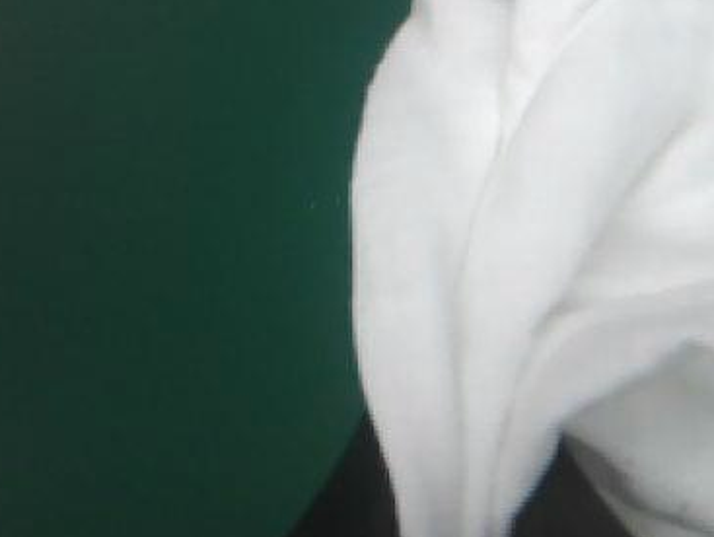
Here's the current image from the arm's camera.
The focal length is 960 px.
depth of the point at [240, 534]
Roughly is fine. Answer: 35 cm
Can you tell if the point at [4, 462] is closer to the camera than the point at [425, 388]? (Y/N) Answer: N
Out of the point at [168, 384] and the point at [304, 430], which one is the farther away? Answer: the point at [168, 384]
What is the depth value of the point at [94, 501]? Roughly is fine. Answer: 41 cm
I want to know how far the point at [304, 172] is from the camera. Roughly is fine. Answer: 36 cm
